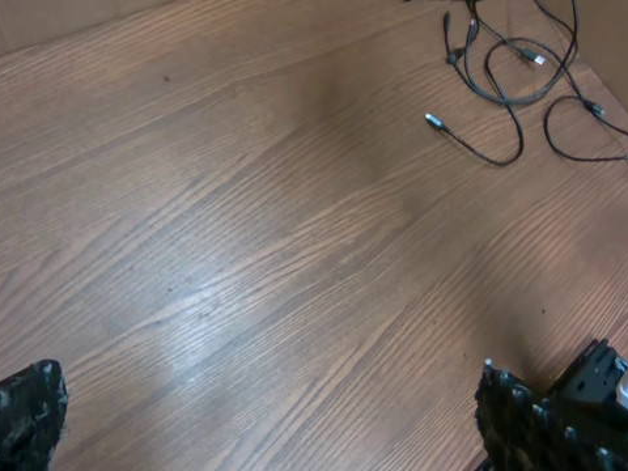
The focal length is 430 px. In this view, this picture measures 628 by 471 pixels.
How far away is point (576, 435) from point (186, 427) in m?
0.443

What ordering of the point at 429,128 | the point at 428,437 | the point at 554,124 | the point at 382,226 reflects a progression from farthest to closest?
the point at 554,124, the point at 429,128, the point at 382,226, the point at 428,437

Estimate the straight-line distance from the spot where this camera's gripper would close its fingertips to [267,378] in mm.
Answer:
410

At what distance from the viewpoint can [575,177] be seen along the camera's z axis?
742 mm

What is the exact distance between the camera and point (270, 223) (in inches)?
21.30

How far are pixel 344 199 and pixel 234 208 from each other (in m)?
0.152

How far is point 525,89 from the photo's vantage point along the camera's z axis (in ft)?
2.534

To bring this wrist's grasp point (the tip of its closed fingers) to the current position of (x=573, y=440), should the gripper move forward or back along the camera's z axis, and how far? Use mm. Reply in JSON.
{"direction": "back", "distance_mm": 24}

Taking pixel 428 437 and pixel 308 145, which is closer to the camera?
pixel 428 437

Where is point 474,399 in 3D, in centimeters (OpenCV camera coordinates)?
(20.3, 21.0, 55.8)

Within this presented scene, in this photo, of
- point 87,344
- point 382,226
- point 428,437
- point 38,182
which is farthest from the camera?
point 382,226

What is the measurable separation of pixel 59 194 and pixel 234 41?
0.328m

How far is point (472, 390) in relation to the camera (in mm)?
561

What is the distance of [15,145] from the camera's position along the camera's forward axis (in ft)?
1.530

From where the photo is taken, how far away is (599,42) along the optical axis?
2.685 feet

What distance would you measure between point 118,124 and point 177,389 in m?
0.328

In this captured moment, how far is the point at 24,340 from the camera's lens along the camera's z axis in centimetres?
41.2

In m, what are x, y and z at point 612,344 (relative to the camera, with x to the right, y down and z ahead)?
(0.437, 0.161, 0.658)

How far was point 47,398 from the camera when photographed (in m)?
0.083

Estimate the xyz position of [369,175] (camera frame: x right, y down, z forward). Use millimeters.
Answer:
(77, -84, 612)

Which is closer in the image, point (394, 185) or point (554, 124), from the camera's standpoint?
point (394, 185)

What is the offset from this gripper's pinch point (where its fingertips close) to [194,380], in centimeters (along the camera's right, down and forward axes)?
(-12.3, 12.4, 36.0)

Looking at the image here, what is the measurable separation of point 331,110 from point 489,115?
0.924 ft

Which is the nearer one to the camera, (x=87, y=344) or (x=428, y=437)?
(x=87, y=344)

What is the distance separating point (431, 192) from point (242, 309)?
1.072ft

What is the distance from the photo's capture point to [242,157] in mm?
557

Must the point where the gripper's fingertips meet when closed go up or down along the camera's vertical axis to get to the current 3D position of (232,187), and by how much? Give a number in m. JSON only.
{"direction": "up", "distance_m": 0.095}
